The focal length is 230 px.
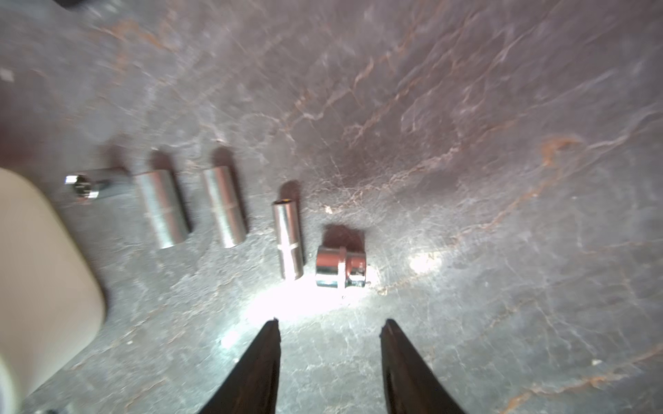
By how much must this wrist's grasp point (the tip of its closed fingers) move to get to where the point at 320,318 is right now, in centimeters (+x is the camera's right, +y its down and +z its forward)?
(-0.6, 2.7, 7.5)

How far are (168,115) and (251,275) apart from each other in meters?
0.114

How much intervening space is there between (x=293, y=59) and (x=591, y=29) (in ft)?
0.499

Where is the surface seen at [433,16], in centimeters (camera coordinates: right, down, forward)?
(5.6, -9.2, 12.1)

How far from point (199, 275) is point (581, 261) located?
0.251 meters

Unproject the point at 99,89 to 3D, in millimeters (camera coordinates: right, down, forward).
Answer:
(-148, -70, 151)

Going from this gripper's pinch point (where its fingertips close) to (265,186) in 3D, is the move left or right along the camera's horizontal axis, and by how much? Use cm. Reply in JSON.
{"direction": "left", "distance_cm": 4.1}

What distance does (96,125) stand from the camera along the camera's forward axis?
15.7 cm

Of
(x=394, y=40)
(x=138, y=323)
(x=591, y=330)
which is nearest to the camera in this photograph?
(x=394, y=40)

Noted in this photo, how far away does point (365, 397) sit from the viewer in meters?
0.180

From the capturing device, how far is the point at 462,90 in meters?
0.127

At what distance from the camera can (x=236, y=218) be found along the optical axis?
148 mm

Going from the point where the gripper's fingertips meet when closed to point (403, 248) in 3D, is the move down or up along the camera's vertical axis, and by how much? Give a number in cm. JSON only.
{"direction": "up", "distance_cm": 2.3}

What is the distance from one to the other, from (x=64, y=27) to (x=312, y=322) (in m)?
0.242

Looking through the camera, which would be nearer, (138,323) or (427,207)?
(427,207)

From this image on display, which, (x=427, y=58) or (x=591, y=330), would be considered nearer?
(x=427, y=58)

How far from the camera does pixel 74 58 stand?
14.9cm

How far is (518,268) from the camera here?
0.145 metres

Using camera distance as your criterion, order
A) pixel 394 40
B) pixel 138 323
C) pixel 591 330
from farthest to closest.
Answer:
pixel 138 323
pixel 591 330
pixel 394 40

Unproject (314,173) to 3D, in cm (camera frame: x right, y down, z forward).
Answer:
(-0.8, -1.8, 14.7)

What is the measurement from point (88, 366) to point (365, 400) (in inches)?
9.71

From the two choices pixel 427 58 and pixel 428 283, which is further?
pixel 428 283

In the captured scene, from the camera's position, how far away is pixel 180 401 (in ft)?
0.672

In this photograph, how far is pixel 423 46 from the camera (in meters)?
0.125

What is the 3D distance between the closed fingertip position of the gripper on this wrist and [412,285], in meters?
0.082

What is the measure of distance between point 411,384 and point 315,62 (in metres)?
0.143

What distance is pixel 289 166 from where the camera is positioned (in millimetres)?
148
